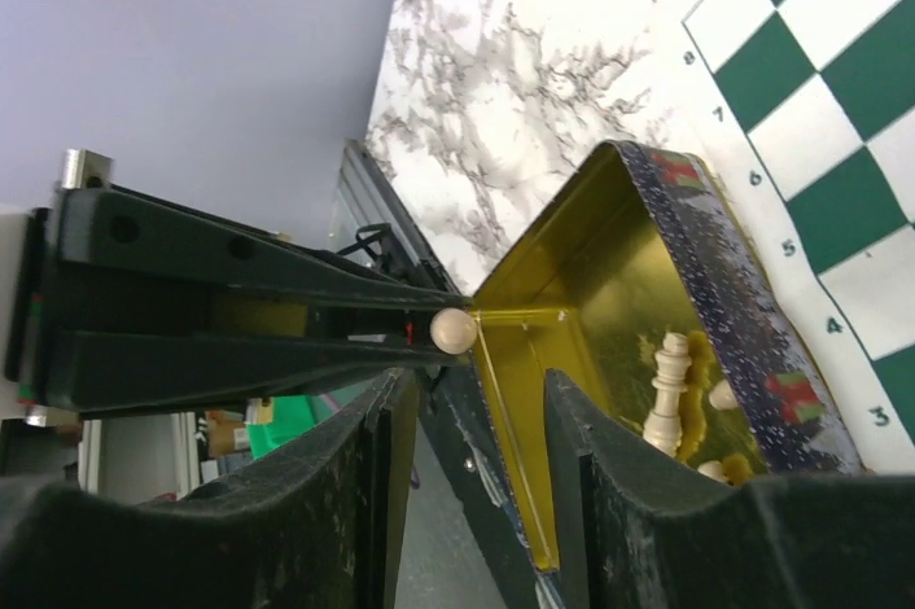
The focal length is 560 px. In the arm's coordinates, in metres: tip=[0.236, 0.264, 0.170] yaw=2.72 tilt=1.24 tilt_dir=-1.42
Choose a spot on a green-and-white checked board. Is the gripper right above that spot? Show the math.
Green-and-white checked board: at (863, 96)
Where the gripper would land: (733, 364)
Offset right in the picture: about 0.030 m
Offset up in the picture: about 0.099 m
Picture right, in the arm's axes = (cos(yaw), sin(yaw)) = (cos(2.72), sin(2.72)) = (-0.912, 0.409)
Picture up, in the arm's axes = (-sin(yaw), cos(yaw)) = (-0.409, -0.912)
Move = offset right * picture right + offset up * picture up = 0.030 * (-0.912, 0.409) + 0.099 * (-0.409, -0.912) = (-0.068, -0.078) m
Target = tip + move = (0.236, 0.264) + (-0.068, -0.078) = (0.168, 0.186) m
Distance to move = sqrt((-0.068)^2 + (-0.078)^2) = 0.103 m
Lined up (within 0.02 m)? 0.103 >= 0.02, so no
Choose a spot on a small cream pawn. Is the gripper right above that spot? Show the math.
Small cream pawn: at (451, 325)
Where the gripper would land: (733, 364)
Offset right in the picture: about -0.032 m
Offset up in the picture: about 0.014 m
Picture right, in the arm's axes = (cos(yaw), sin(yaw)) = (cos(2.72), sin(2.72)) = (-0.912, 0.409)
Picture up, in the arm's axes = (-sin(yaw), cos(yaw)) = (-0.409, -0.912)
Move = offset right * picture right + offset up * picture up = -0.032 * (-0.912, 0.409) + 0.014 * (-0.409, -0.912) = (0.023, -0.026) m
Target = tip + move = (0.236, 0.264) + (0.023, -0.026) = (0.259, 0.238) m
Distance to move = sqrt(0.023^2 + (-0.026)^2) = 0.035 m
Lined up (within 0.02 m)? 0.035 >= 0.02, so no
